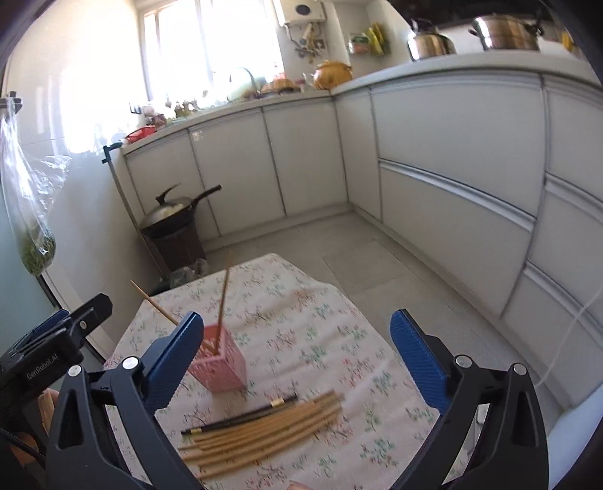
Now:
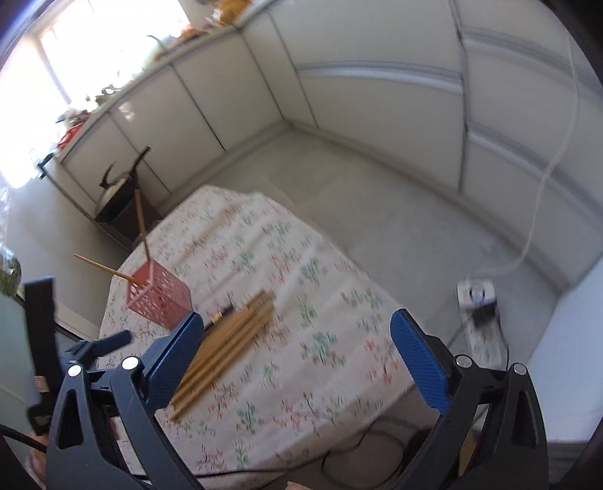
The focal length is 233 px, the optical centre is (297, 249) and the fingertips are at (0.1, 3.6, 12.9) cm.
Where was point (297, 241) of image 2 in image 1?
[372, 352]
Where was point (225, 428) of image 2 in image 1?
out of view
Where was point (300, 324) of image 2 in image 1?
[364, 428]
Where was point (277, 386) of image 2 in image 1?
[331, 477]
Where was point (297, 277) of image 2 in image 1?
[369, 387]
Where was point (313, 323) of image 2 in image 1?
[376, 430]
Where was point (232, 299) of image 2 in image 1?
[296, 389]
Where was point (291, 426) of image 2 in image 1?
out of view
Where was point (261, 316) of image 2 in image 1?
[327, 414]
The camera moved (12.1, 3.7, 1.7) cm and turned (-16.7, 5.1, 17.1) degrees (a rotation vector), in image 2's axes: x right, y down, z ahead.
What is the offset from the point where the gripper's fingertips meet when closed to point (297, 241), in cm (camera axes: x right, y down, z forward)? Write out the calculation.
Match in image 1: (372, 352)
Lens distortion: too large to triangulate
Depth by eye ≈ 37.1 cm
Right of the camera = (x − centre x) × depth ÷ focal length = (297 − 297) × 37.1 ÷ 233 = 0.0 cm
Down from the camera = (y − centre y) × depth ÷ focal length = (241 − 249) × 37.1 ÷ 233 = -1.3 cm
From the fingertips = (right, down, depth) − fingertips = (0.0, -1.3, 37.1) − (0.1, 3.6, 12.9) = (-0.1, -4.9, 24.2) cm
If I closed now, would that point be between the fingertips? no
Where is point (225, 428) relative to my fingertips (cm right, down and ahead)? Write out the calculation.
Match in image 1: out of view, so can't triangulate
Depth by eye ≈ 22.5 cm
Right of the camera ≈ -9.5 cm
Down from the camera ≈ 23.4 cm
From the fingertips = (right, down, depth) − fingertips = (-9.5, 23.4, 22.5) − (0.1, 3.6, 12.9) = (-9.6, 19.8, 9.6) cm
If I closed now, would that point be between the fingertips? no
